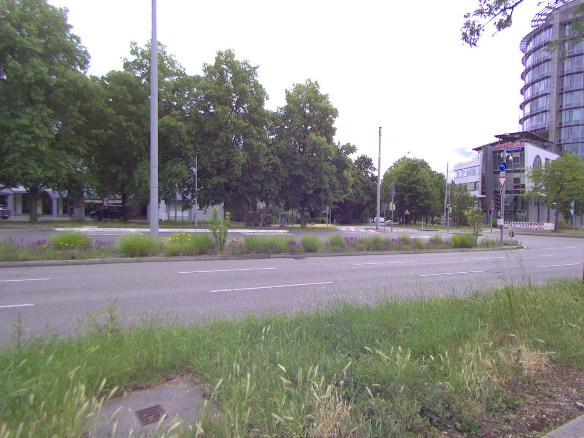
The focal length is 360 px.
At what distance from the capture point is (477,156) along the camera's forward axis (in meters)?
69.9

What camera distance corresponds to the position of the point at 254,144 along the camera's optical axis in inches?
1229

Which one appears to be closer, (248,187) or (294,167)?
(248,187)

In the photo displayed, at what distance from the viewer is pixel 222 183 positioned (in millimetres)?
35007

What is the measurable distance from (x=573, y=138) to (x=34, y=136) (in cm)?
9112

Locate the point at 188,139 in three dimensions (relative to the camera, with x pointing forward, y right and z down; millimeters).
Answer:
(32385, -9162, -6813)

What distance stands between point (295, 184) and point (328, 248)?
63.0 ft

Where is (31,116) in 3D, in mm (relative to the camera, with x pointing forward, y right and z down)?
(24016, -16941, -6430)

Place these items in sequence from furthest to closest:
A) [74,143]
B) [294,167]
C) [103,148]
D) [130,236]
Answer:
[294,167] → [103,148] → [74,143] → [130,236]

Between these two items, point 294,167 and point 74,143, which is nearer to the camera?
point 74,143

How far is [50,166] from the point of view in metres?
24.8

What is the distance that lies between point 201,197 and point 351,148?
606 inches

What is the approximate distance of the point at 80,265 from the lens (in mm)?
11005

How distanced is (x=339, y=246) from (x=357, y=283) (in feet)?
28.5

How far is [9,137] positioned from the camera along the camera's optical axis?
23291 millimetres

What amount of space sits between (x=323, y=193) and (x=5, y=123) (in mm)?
24359

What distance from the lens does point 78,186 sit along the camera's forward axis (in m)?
30.0

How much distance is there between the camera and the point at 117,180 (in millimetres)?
30701

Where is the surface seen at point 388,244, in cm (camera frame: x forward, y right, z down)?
(1830, 495, 125)

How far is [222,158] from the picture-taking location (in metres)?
32.5

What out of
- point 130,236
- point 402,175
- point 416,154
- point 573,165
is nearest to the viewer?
point 130,236

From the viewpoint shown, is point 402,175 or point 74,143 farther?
point 402,175

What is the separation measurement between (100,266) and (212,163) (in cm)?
2213
